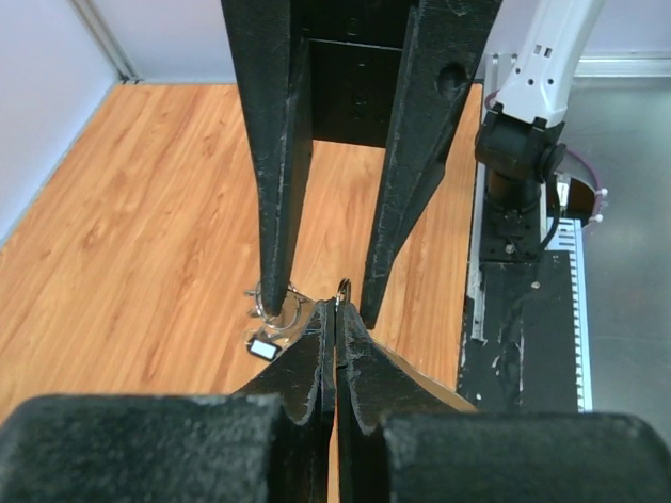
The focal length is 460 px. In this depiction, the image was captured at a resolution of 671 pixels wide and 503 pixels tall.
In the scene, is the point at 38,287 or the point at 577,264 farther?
the point at 38,287

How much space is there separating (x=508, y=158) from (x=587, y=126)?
0.248 metres

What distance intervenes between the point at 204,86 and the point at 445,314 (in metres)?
0.631

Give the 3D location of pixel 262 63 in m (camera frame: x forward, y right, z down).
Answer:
(0.130, -0.020, -0.053)

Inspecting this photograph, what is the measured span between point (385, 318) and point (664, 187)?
1.287 ft

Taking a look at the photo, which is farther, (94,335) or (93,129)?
(93,129)

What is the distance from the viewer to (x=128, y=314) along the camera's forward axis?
61.2cm

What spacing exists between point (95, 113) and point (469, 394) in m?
0.834

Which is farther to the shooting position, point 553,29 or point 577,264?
point 577,264

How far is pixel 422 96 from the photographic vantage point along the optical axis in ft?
0.421

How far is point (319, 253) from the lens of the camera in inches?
24.15

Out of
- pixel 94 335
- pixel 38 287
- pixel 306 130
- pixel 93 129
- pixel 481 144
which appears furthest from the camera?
pixel 93 129

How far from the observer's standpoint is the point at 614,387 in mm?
456

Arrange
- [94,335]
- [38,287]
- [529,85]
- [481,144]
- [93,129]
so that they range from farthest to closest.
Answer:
[93,129], [38,287], [94,335], [481,144], [529,85]

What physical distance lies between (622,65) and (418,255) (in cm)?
45.9

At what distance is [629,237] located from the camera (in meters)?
0.546

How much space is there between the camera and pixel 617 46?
2.316 ft

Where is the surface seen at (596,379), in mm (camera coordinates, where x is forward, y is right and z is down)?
(463, 267, 131)

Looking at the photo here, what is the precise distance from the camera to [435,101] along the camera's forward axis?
12.9cm

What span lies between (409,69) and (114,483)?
0.121m

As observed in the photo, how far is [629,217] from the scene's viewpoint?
559 mm

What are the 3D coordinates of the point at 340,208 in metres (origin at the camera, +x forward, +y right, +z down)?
(0.650, 0.008, -0.061)

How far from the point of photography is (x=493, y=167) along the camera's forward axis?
52.4 cm
